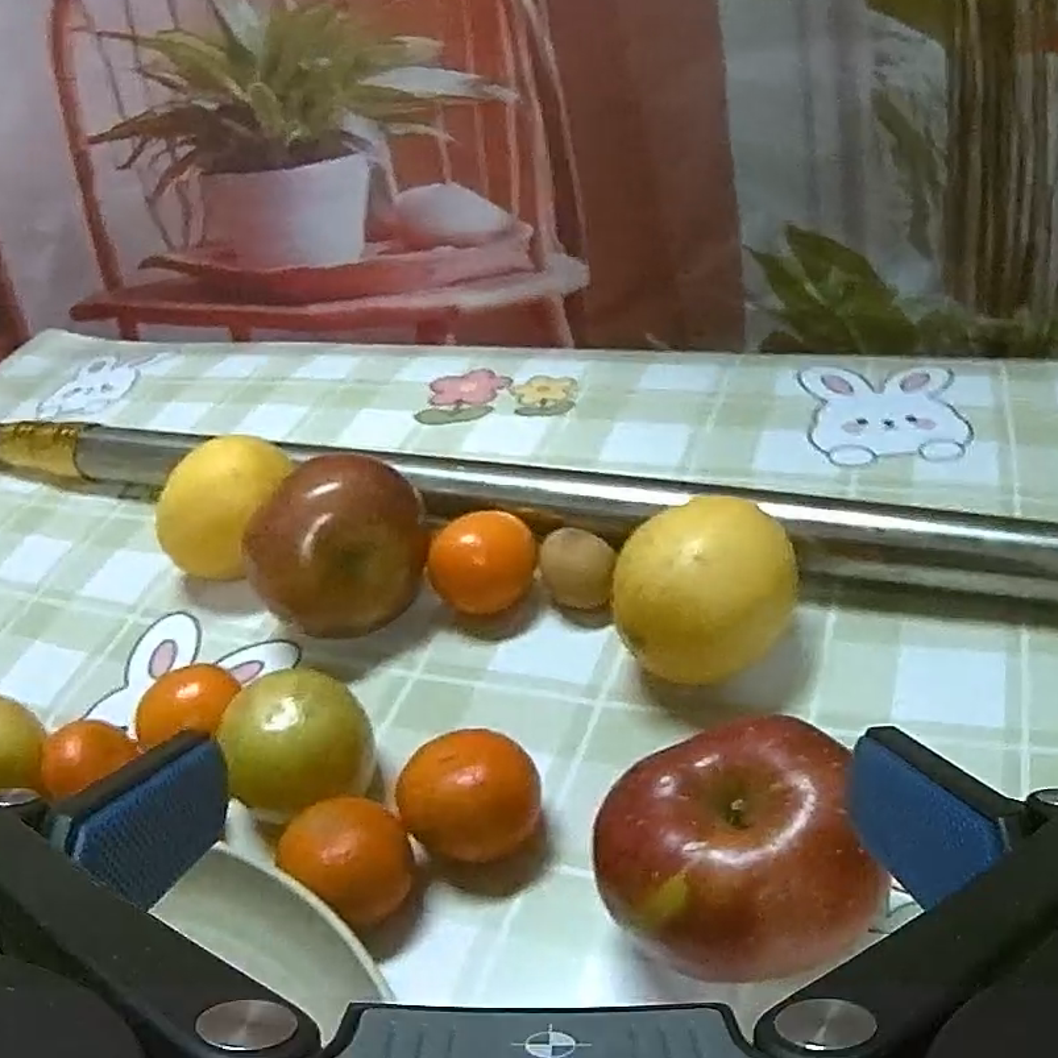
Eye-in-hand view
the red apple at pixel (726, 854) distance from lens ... 19.4 centimeters
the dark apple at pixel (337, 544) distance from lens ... 32.2 centimeters
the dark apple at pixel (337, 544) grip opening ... 6.1 centimeters
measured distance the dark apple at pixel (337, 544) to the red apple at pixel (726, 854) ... 17.7 centimeters
